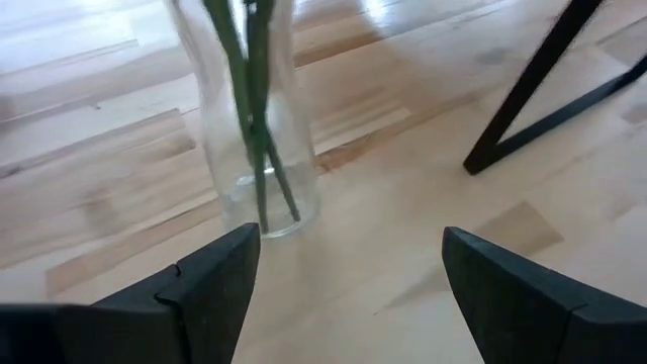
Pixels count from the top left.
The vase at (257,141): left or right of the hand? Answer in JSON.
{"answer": "left"}
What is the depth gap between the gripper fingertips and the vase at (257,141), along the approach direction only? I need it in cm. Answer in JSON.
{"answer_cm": 4.6}
